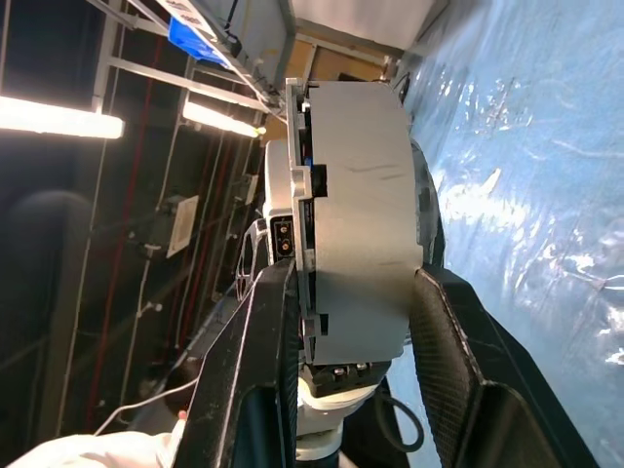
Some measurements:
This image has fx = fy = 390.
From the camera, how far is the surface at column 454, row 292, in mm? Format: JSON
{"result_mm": 76}
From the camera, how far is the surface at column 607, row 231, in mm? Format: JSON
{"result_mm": 204}
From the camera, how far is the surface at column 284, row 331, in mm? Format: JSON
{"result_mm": 68}
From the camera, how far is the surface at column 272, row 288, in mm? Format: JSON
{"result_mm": 78}
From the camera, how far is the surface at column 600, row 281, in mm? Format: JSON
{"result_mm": 199}
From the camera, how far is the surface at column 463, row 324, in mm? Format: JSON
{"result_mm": 69}
